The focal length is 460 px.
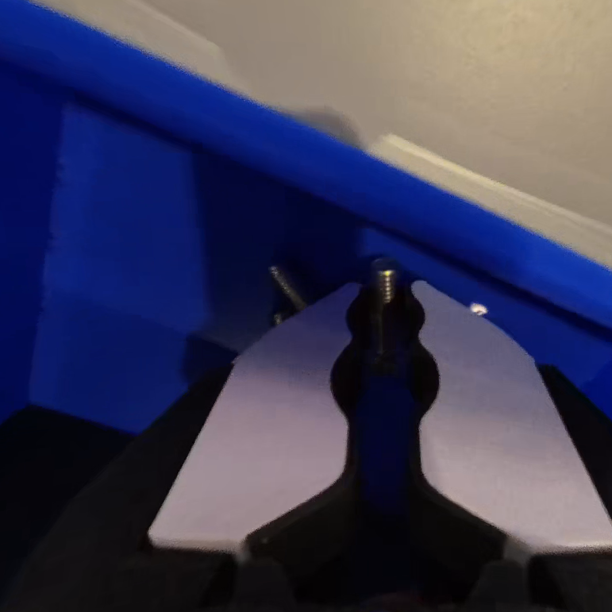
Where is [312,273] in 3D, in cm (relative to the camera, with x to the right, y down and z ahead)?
(0.4, -1.0, 15.4)

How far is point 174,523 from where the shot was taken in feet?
0.224

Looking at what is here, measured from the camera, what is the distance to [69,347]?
18.2 cm

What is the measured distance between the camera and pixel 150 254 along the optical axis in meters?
0.162

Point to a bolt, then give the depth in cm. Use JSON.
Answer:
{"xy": [383, 307], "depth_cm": 13.3}

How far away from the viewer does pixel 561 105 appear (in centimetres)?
12.1

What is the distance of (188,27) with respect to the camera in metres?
0.134

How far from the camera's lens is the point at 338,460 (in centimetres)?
7.4

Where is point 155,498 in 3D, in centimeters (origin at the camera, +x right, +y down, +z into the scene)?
(-2.1, 2.9, 7.2)

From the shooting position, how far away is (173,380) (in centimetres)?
18.2

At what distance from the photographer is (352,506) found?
2.89 inches

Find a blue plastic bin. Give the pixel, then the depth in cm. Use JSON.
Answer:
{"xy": [492, 224], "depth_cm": 4.7}
